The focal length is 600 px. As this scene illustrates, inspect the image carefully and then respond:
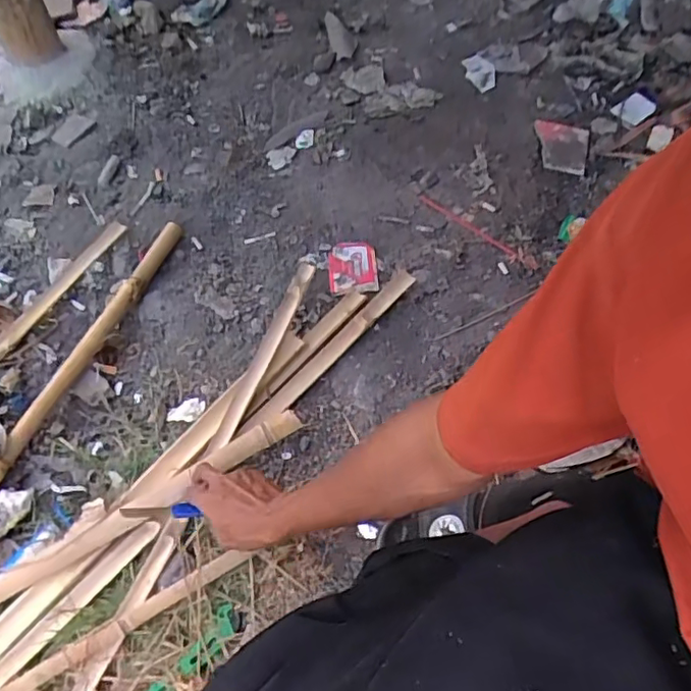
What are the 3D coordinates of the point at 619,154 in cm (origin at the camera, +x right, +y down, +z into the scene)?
(50.6, -35.3, 110.5)

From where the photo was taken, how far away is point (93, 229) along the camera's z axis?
3.458 ft

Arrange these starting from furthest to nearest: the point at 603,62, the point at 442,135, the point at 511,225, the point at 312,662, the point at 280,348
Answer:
the point at 603,62 → the point at 442,135 → the point at 511,225 → the point at 280,348 → the point at 312,662

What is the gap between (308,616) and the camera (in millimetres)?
434

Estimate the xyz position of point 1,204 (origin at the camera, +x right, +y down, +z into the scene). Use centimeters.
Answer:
(-64.3, -26.4, 111.7)

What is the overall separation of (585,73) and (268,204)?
72.1 centimetres

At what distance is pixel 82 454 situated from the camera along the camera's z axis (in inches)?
31.64

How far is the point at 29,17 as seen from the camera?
130.8cm

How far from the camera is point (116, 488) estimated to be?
2.529 feet

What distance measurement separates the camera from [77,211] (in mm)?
1075

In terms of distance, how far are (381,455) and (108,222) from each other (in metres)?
0.796

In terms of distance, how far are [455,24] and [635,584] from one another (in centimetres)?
126.8

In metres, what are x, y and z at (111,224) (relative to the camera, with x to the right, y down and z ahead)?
(-0.407, -0.210, 1.039)

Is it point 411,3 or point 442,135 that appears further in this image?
point 411,3

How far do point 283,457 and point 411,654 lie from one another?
43.2 centimetres

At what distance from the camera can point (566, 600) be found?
0.375m

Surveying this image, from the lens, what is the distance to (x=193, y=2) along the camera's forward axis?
60.60 inches

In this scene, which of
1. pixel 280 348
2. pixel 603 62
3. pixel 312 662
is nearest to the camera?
pixel 312 662

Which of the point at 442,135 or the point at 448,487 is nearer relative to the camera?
the point at 448,487

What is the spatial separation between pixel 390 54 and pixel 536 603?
1.161 metres

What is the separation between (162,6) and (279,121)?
68.8 centimetres

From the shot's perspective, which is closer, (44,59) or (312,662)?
(312,662)

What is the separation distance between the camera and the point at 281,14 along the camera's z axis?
4.403ft
